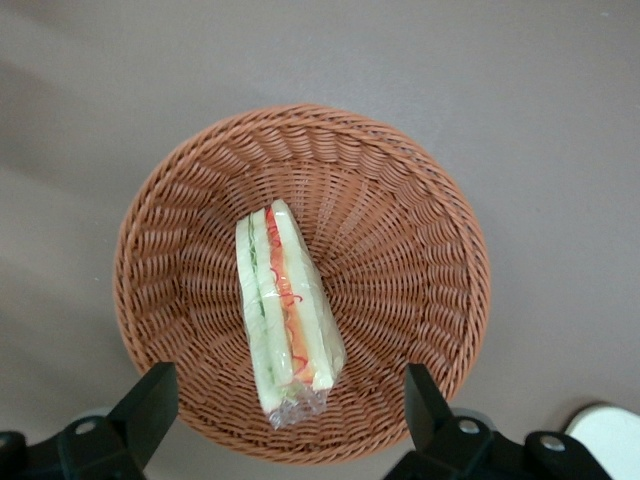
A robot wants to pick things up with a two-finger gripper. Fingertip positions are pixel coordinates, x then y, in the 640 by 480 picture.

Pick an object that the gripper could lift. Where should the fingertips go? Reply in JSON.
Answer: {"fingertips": [[238, 357], [340, 314]]}

